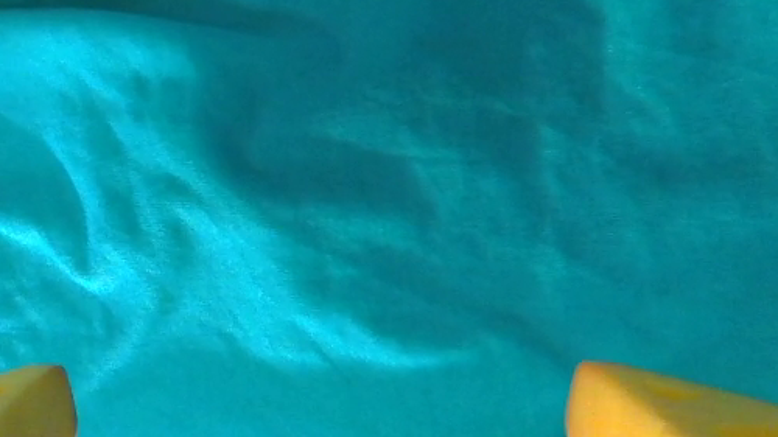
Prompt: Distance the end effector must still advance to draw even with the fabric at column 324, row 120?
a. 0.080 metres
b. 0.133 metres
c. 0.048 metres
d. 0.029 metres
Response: a.

